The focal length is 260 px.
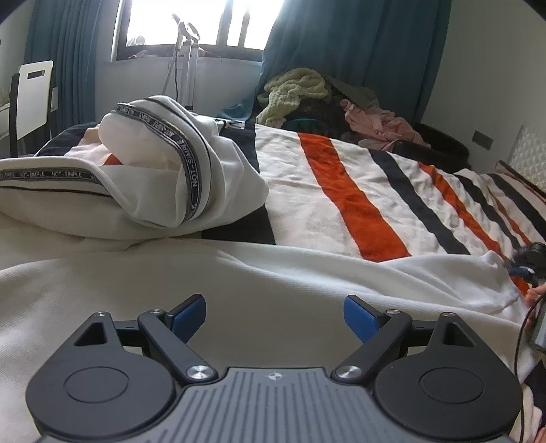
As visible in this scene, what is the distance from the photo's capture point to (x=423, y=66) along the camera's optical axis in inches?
58.31

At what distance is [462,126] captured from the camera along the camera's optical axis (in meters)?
1.395

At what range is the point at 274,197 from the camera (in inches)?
15.28

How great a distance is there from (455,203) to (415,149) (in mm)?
692

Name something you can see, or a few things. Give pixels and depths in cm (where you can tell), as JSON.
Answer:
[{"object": "white garment", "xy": [239, 279]}, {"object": "striped blanket", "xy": [358, 191], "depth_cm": 48.6}]

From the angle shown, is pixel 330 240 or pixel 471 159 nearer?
pixel 330 240

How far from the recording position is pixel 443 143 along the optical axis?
4.912ft

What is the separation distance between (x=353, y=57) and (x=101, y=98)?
70.71 inches

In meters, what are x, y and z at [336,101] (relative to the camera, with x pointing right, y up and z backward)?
(0.337, 0.805, -1.320)

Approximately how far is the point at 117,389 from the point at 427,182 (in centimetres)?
78.7

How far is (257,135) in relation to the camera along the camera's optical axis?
2.006 feet

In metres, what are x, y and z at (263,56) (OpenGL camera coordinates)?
(-0.097, 1.142, -1.300)

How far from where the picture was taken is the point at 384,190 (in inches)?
20.96

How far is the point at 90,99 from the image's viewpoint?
1215 millimetres

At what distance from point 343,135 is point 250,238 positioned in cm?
119.2

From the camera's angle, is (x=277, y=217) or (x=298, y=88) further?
(x=298, y=88)

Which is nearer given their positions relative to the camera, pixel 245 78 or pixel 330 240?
pixel 330 240

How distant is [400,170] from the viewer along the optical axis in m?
0.640
